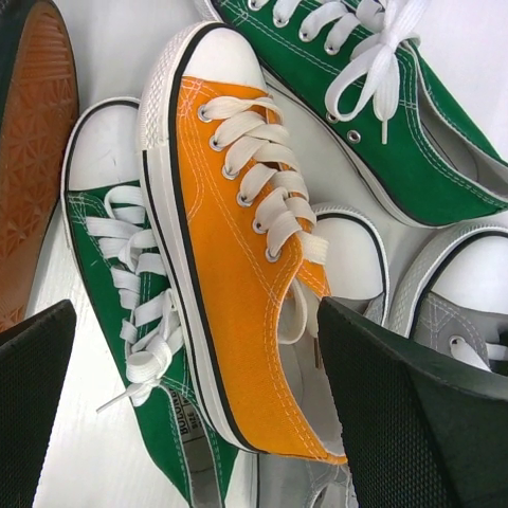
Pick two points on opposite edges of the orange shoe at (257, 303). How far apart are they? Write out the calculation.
Actual size: about 22.3 cm
Edge pixels: (185, 31), (298, 457)
Apparent size = sqrt((298 - 185)^2 + (457 - 31)^2) = 441 px
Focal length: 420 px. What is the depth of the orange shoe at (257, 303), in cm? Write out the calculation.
Distance from the camera = focal length * actual size / apparent size = 420 * 22.3 / 441 = 21.2 cm
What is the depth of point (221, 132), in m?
0.215
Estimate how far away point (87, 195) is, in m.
0.248
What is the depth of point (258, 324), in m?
0.199
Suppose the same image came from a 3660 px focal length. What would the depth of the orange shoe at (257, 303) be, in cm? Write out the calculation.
Distance from the camera = focal length * actual size / apparent size = 3660 * 22.3 / 441 = 185.1 cm
